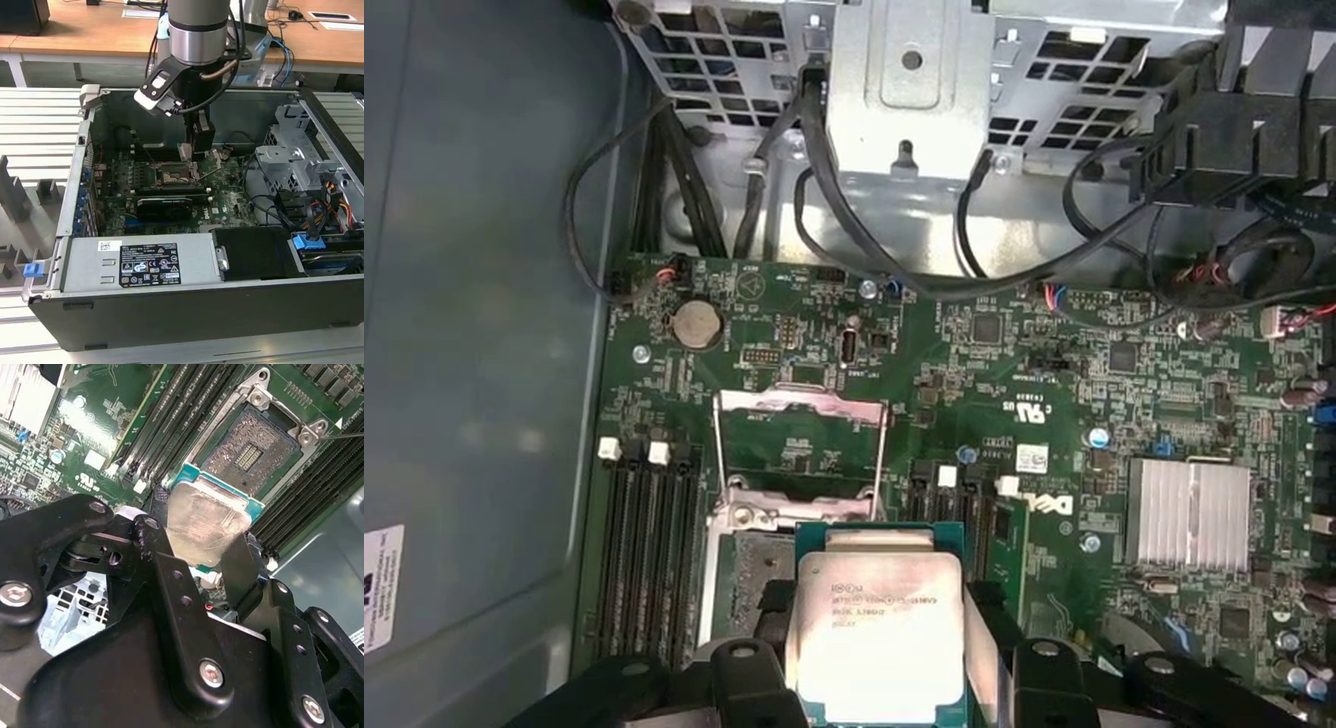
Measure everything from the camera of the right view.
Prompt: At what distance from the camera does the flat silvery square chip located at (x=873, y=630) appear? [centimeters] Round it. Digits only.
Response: 16

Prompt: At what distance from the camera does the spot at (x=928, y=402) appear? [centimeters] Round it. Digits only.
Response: 25

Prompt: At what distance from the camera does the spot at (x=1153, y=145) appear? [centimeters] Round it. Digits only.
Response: 20

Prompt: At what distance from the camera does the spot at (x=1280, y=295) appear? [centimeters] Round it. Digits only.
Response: 25

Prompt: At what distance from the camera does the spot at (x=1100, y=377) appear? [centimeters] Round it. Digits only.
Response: 25

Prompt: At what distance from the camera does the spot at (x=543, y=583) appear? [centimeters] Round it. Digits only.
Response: 23

